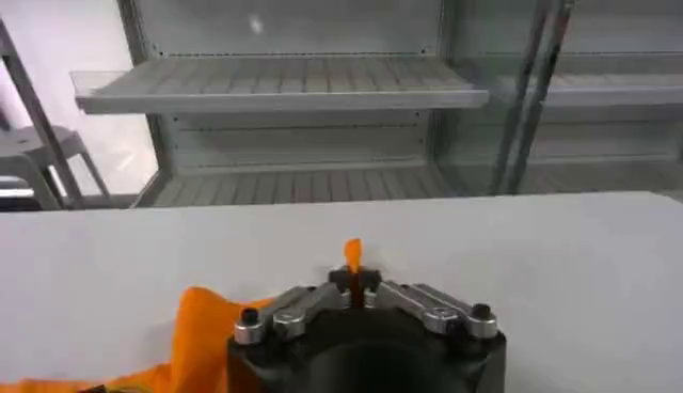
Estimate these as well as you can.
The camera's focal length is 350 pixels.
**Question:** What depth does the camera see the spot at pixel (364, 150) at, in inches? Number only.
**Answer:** 48.1

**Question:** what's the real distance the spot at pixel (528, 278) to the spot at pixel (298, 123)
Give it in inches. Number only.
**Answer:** 39.3

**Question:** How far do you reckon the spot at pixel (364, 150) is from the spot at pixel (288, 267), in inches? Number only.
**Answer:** 40.3

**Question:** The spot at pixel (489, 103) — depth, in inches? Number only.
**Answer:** 33.2

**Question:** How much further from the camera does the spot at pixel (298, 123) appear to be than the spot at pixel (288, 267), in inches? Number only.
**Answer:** 35.8

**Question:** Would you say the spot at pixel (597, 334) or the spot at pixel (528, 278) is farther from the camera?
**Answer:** spot at pixel (528, 278)

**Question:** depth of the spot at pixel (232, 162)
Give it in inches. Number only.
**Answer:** 47.6

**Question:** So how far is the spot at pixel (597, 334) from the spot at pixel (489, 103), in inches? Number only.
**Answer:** 29.6

